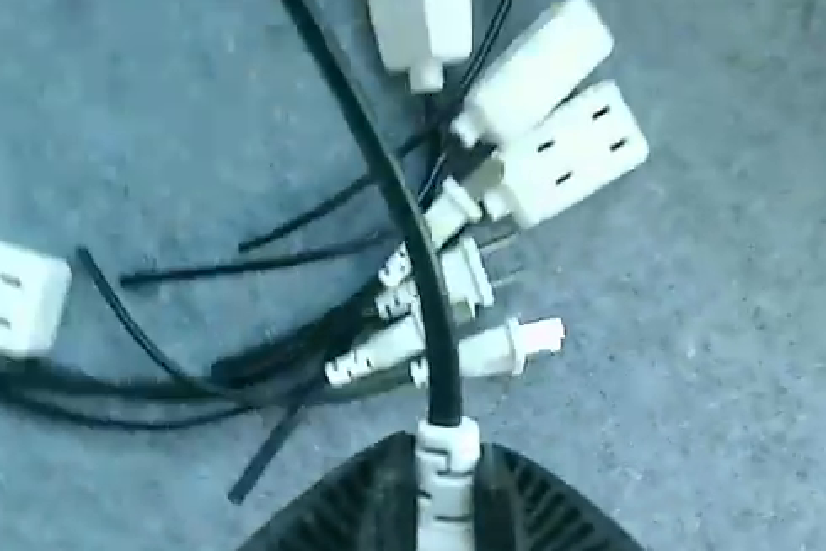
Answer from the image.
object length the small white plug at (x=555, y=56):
2 inches
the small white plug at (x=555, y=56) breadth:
1 inch
